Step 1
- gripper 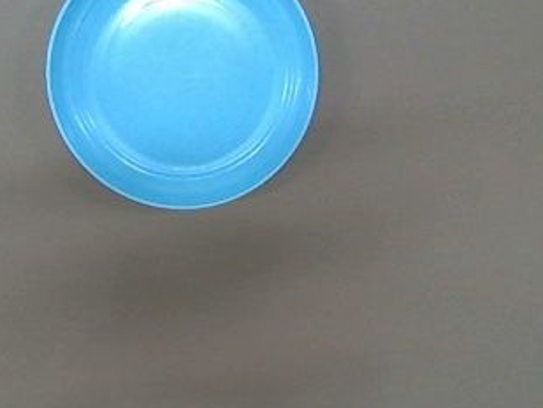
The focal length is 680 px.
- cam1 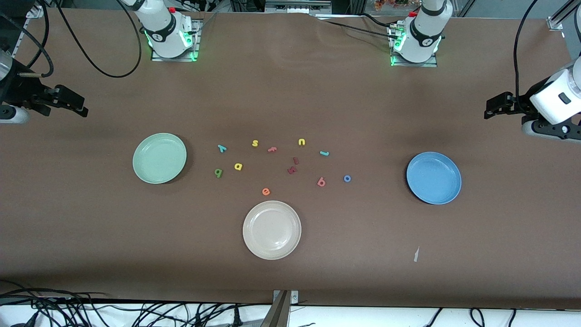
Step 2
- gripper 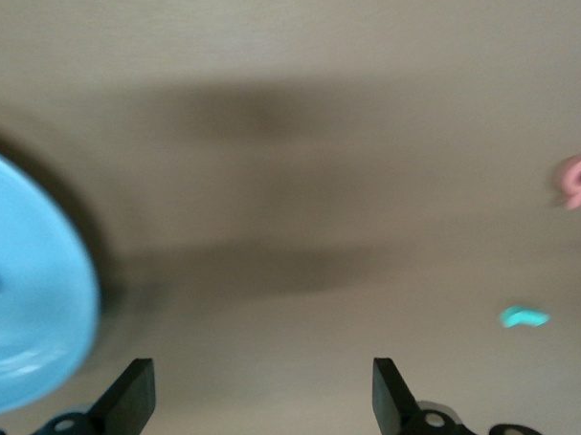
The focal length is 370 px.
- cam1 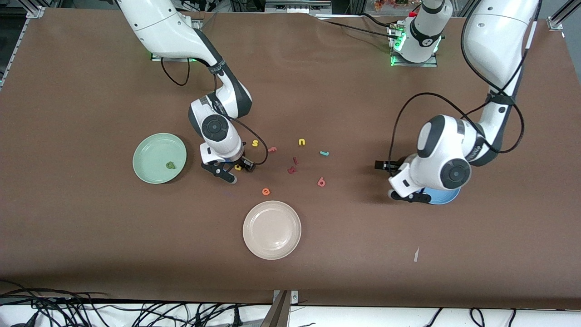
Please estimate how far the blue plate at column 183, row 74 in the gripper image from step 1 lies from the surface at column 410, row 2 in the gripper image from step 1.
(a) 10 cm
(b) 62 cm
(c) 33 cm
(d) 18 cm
d
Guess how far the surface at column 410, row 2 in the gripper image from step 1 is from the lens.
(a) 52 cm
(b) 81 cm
a
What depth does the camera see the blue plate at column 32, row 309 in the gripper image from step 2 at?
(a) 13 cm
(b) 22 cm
b
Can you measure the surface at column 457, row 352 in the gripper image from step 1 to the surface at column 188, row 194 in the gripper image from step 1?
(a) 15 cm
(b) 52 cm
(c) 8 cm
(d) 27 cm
d
